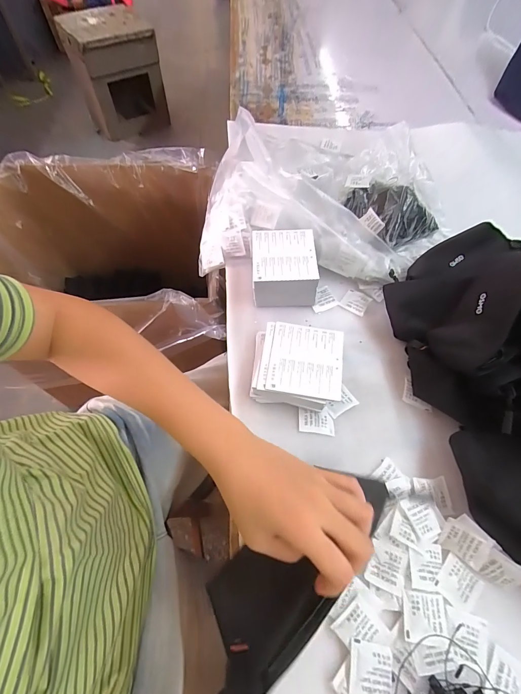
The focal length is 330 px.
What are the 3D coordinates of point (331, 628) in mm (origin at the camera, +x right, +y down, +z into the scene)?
(66, 264, 313)

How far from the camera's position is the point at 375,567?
337mm

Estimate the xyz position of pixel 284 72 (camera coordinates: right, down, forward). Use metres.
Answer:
(0.069, -0.787, 0.956)

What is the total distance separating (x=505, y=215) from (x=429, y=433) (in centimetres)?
49.3

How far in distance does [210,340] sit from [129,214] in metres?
0.627

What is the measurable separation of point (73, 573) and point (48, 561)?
27 mm

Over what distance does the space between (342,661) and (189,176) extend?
106.5cm

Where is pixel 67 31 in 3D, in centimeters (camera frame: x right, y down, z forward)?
(-104.0, -169.8, 179.6)

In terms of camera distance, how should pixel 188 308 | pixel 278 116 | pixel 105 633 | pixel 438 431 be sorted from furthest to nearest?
pixel 278 116 > pixel 188 308 > pixel 438 431 > pixel 105 633

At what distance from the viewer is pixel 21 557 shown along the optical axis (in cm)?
25.1

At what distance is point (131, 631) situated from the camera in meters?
0.334

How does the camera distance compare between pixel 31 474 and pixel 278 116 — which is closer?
pixel 31 474

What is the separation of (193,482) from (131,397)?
24.5cm

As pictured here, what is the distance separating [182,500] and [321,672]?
0.266 metres

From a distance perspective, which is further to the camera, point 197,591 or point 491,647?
point 197,591

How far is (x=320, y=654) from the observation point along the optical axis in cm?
30.8

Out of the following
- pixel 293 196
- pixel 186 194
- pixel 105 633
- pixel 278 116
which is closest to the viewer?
pixel 105 633

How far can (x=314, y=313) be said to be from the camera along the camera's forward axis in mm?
502

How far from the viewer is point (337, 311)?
0.503 meters

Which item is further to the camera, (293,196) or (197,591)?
(293,196)

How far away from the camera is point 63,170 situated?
0.961 meters

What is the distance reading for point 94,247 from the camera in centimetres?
112.9

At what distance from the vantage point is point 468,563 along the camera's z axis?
34.1cm
